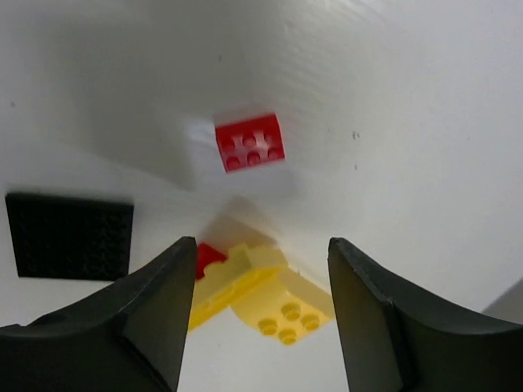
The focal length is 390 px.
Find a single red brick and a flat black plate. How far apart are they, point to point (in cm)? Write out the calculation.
Single red brick: at (250, 142), depth ≈ 14.3 cm
Flat black plate: at (70, 235), depth ≈ 16.4 cm
Gap in the image plane ≈ 8.6 cm
Depth gap = 16.4 - 14.3 = 2.1 cm
Total distance = √(gap in the image plane² + depth gap²) = √(8.6² + 2.1²) = 8.9 cm
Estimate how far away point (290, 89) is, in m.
0.14
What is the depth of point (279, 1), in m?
0.12
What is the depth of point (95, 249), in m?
0.17
